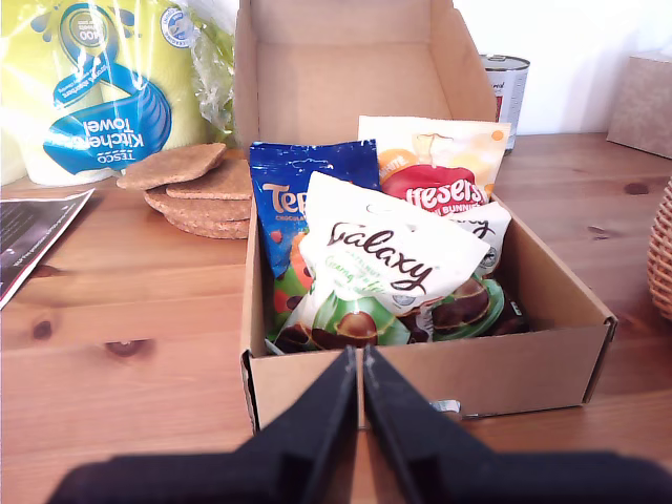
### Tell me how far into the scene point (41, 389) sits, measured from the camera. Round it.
It's roughly 12 inches from the lens.

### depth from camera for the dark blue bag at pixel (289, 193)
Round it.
Close to 14 inches.

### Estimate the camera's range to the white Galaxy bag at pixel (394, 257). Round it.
10 inches or so.

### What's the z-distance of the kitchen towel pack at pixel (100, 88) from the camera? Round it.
Somewhere near 20 inches.

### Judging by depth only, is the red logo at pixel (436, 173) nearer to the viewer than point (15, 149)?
yes

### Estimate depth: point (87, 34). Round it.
It's 19 inches away.

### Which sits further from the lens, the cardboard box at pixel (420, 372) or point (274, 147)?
Point (274, 147) sits farther back.

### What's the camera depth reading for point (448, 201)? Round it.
It's about 15 inches away.

